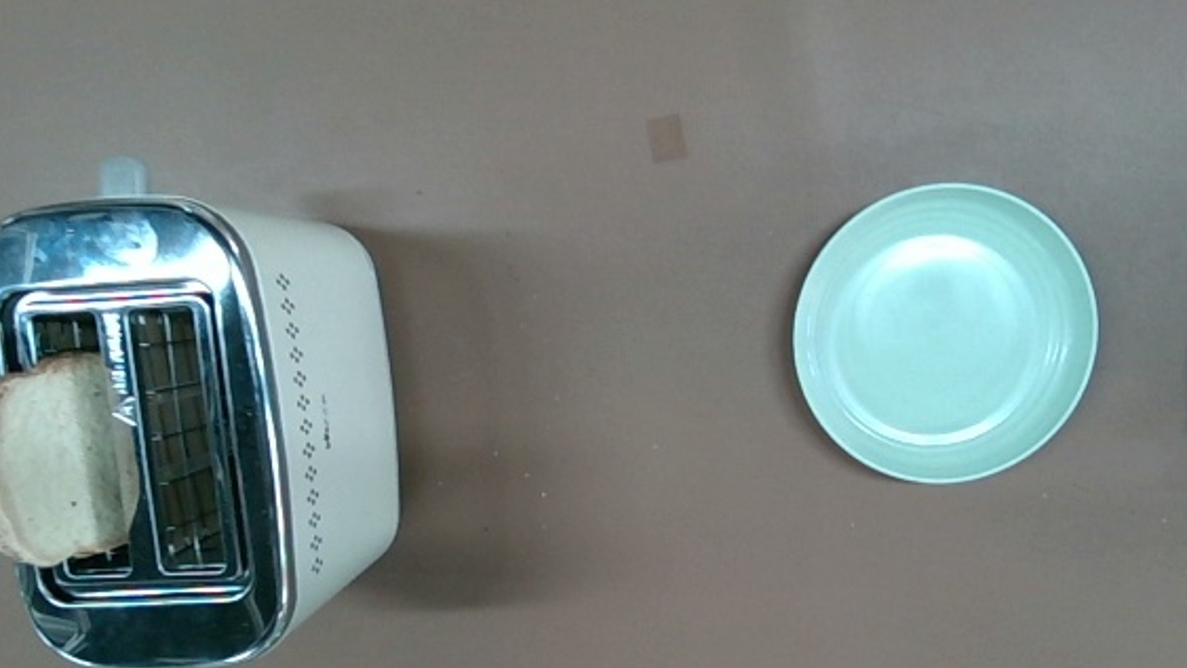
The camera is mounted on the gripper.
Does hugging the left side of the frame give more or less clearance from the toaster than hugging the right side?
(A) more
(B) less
B
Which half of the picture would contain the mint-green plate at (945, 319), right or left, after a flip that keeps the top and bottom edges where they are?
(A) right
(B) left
B
